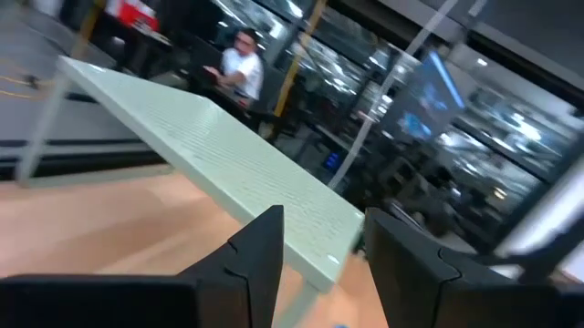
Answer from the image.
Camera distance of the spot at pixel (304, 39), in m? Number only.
2.89

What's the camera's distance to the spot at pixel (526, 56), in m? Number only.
2.23

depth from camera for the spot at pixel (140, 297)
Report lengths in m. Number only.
0.04

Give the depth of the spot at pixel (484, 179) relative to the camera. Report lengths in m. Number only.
2.50

